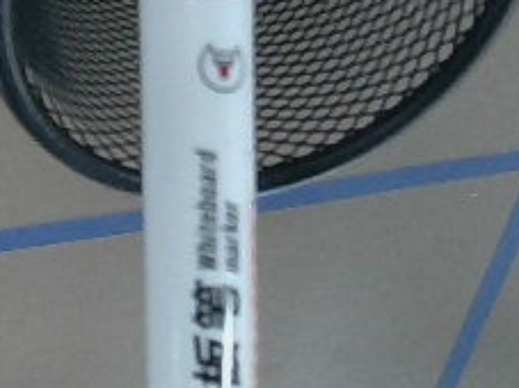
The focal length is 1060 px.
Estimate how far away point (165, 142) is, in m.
0.132
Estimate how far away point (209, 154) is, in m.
0.130
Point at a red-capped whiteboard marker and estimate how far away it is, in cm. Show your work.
Pixel: (200, 117)
Edge pixels: (147, 351), (255, 349)
Size in pixels = √((255 − 147)² + (351 − 349)²) = 108 px
True size ≈ 1.4 cm
Distance = focal length × true size ÷ size in pixels = 1060 × 1.4 ÷ 108 = 13.7 cm
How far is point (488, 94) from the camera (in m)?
0.350
